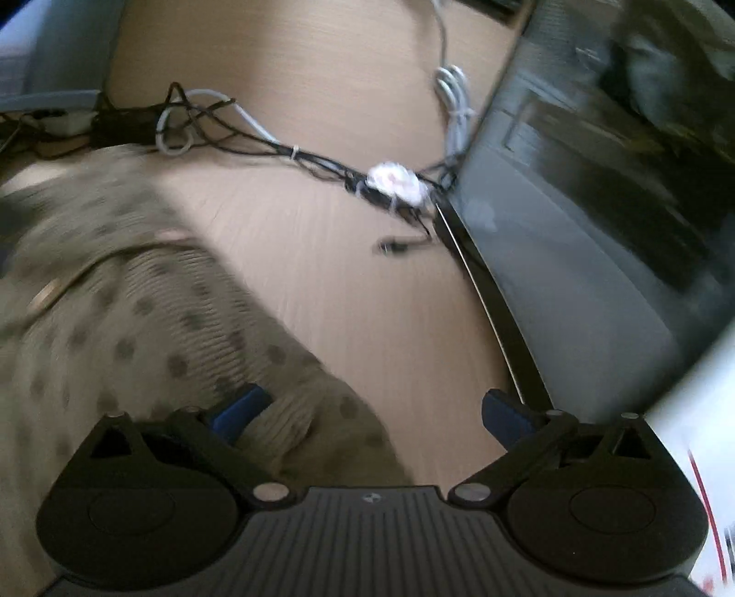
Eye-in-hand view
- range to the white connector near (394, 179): 39.9 centimeters.
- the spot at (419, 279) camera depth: 31.4 centimeters.
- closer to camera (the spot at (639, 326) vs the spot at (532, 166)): The spot at (639, 326).
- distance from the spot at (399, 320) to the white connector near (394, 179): 22.0 centimeters.
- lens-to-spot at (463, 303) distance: 31.1 centimeters.
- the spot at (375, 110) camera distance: 40.2 centimeters.
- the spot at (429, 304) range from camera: 29.2 centimeters.
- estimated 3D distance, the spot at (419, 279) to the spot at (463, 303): 4.7 centimeters.
